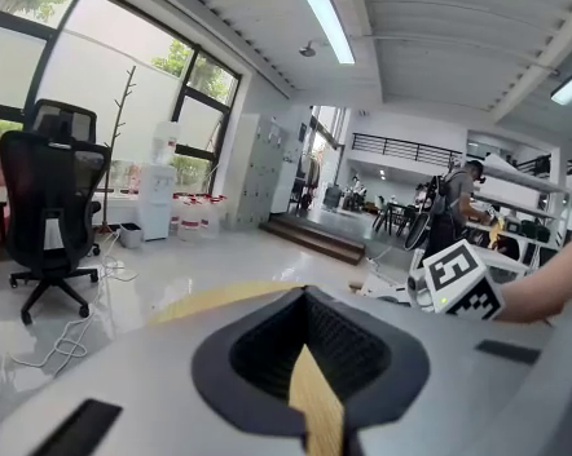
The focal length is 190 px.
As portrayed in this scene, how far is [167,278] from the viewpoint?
156.7 centimetres

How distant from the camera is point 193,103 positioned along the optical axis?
238.6cm

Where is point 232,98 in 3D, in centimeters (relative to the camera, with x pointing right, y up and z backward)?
(-95.6, 216.4, -281.0)

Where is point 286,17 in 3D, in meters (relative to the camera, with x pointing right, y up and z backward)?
(-0.039, 2.459, -1.492)

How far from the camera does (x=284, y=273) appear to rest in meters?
2.22

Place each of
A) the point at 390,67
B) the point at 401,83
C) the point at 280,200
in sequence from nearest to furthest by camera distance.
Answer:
the point at 390,67, the point at 401,83, the point at 280,200

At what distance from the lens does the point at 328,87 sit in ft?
10.01

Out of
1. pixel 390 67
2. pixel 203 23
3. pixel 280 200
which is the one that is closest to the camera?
pixel 203 23

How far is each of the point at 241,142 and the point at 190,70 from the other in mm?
1317

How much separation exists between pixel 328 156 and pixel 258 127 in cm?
348.9

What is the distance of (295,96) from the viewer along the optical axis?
3.56m

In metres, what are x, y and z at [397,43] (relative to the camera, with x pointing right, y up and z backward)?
(1.310, 2.123, -1.432)

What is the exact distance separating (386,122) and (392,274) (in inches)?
208.91

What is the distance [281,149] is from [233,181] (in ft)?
3.59

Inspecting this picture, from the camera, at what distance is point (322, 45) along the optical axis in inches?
74.61

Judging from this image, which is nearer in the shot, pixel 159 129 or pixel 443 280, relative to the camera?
pixel 443 280

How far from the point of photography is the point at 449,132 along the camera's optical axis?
15.304 ft

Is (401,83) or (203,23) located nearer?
(203,23)

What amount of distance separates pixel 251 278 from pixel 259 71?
3234mm

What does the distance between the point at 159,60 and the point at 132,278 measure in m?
2.56

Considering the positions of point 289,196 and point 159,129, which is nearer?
point 159,129

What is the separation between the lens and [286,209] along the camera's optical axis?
4.20 m

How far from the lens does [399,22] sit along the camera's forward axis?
1121 millimetres
